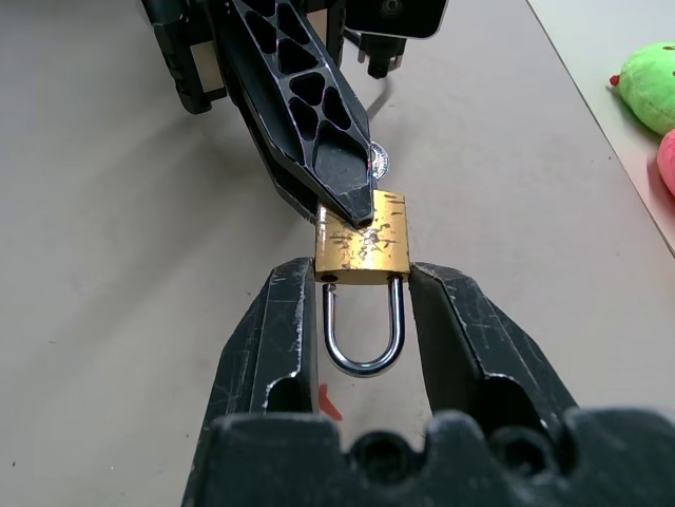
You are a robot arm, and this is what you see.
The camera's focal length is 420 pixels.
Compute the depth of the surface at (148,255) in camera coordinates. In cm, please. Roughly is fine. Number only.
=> 17
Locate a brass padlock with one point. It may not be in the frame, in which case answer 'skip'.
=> (364,244)
